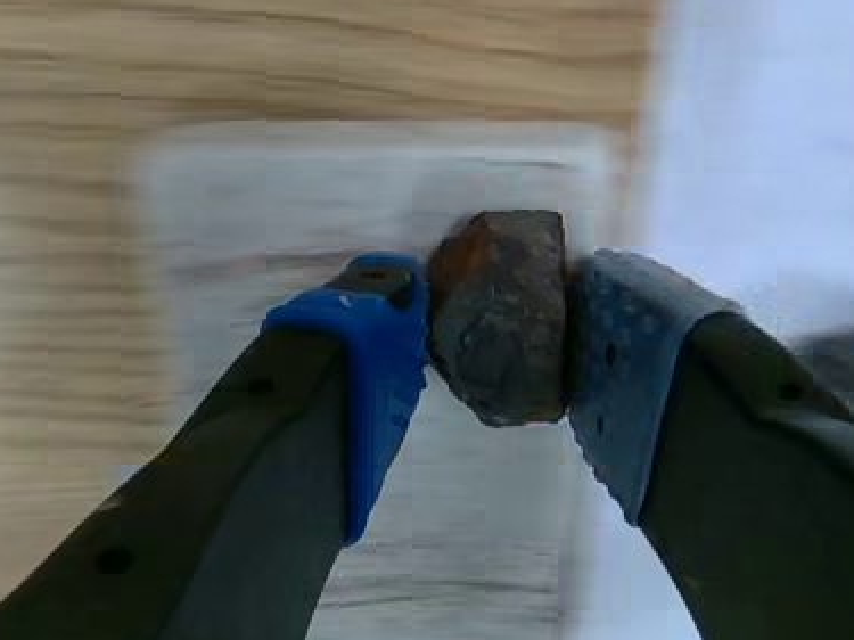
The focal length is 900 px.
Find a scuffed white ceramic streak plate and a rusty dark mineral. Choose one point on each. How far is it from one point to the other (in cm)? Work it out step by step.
Scuffed white ceramic streak plate: pixel (440, 606), depth ≈ 14.3 cm
Rusty dark mineral: pixel (495, 276), depth ≈ 12.7 cm
Offset across the image ≈ 5.3 cm
Depth offset = 14.3 - 12.7 = 1.6 cm
Total distance = sqrt(offset across the image^2 + depth offset^2) = sqrt(5.3^2 + 1.6^2) = 5.5 cm
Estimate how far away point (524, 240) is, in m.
0.12
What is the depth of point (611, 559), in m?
0.15
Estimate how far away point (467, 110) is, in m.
0.12
